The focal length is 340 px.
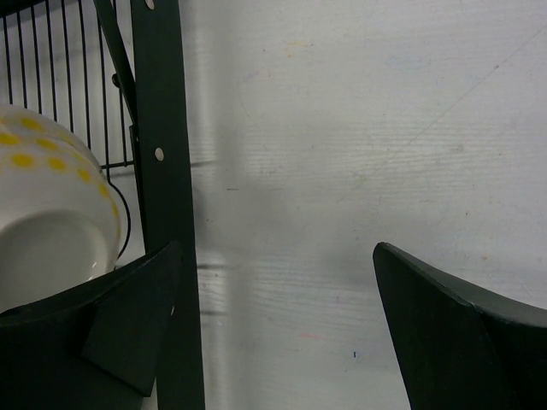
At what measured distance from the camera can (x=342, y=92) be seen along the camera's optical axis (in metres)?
0.228

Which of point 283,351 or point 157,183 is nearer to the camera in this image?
point 157,183

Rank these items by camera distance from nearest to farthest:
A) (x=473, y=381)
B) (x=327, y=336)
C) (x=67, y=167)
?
(x=473, y=381), (x=67, y=167), (x=327, y=336)

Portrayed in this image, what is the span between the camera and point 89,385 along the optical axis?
78 millimetres

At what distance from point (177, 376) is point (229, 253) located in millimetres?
91

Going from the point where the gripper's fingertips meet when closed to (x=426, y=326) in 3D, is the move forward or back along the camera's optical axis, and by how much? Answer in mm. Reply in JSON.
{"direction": "back", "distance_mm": 52}

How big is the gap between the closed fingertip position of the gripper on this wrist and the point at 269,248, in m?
0.100

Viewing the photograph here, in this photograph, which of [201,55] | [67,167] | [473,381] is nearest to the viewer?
[473,381]

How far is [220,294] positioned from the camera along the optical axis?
0.861 ft

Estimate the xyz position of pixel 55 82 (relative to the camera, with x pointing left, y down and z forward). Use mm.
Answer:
(208, -118, 307)

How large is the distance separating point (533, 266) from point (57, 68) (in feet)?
1.328

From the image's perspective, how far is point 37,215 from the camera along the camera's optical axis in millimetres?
131

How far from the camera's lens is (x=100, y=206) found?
0.512 feet

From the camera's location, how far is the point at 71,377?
71 mm

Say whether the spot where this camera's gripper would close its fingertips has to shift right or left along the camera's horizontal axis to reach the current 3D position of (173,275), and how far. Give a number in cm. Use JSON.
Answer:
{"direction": "left", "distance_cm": 4.3}

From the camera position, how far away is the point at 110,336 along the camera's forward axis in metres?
0.087

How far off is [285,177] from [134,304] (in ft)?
0.519

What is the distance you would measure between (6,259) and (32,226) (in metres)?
0.016

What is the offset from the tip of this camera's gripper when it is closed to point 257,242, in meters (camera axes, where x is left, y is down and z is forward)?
(0.016, 0.006, 0.102)

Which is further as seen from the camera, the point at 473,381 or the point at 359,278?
the point at 359,278

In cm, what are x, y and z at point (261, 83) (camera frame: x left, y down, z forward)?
(1.4, -9.4, 24.7)

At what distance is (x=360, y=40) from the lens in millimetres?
223

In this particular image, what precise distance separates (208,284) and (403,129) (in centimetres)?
18.3

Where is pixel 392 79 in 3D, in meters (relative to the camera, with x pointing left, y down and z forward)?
(-0.073, -0.085, 0.217)

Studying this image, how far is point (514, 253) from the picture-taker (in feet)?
0.649

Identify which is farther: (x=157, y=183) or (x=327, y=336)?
(x=327, y=336)

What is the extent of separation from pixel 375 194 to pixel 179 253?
135 mm
